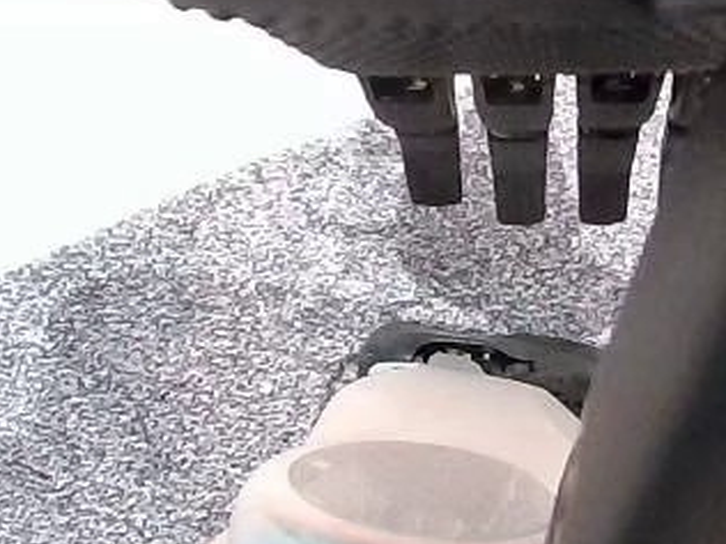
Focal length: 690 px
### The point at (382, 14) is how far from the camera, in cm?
7.1 centimeters.

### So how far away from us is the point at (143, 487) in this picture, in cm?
48.0 centimeters.

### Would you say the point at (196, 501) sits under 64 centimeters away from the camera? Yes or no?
Yes.

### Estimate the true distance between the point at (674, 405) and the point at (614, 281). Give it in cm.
41.6 centimeters.

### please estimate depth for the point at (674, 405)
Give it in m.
0.066 meters.

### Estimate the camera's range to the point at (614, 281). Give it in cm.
45.8 centimeters.

